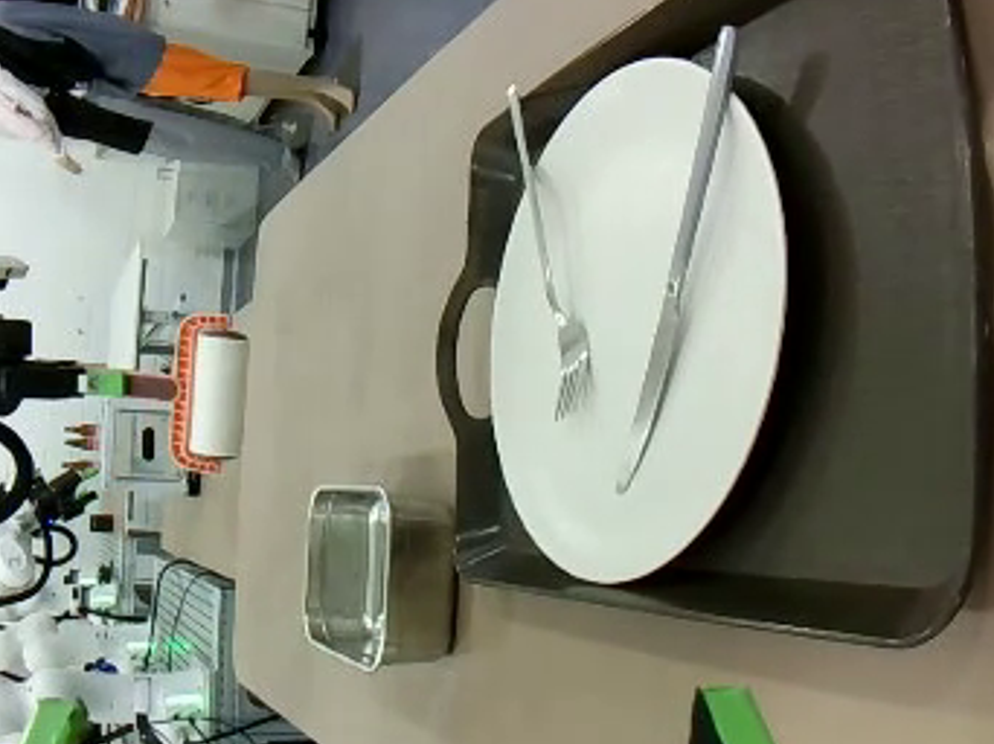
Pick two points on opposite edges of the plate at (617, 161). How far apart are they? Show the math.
True size ≈ 25.4 cm
Opposite edges: (595, 578), (681, 62)
Size in the image = sqrt((681 - 595)^2 + (578 - 62)^2) = 523 px
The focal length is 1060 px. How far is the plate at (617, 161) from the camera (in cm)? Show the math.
Distance from the camera = focal length * true size / size in the image = 1060 * 25.4 / 523 = 51.5 cm
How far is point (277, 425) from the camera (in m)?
1.18
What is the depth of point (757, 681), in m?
0.43
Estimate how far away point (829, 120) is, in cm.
39.9
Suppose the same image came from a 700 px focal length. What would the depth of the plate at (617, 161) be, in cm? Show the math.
Distance from the camera = focal length * true size / size in the image = 700 * 25.4 / 523 = 34.0 cm
